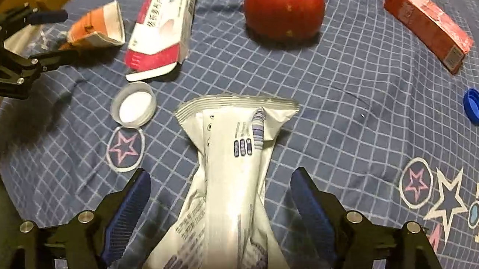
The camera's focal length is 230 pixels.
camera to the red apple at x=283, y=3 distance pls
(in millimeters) Approximately 183 millimeters.
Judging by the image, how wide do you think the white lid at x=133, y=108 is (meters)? About 0.045 meters, judging by the image.
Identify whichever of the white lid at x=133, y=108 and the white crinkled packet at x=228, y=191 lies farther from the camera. Looks like the white lid.
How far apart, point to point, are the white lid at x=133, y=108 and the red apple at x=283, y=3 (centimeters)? My estimate is 16.6 centimeters.
